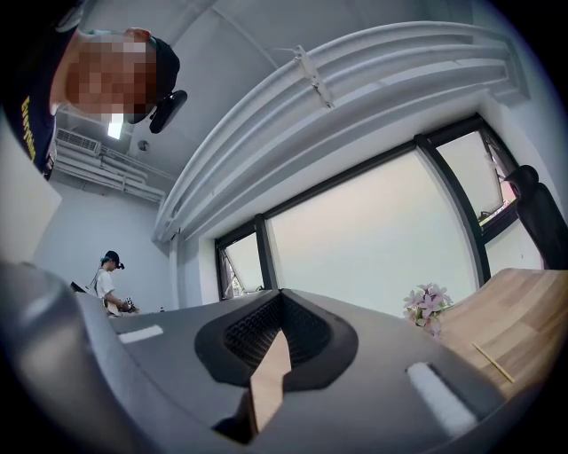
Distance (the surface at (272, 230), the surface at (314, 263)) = 580 mm
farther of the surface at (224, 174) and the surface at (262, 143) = The surface at (224, 174)
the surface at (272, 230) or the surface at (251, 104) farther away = The surface at (272, 230)
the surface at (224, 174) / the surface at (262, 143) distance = 425 mm
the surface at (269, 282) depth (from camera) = 1198 mm
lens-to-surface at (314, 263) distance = 1102 mm
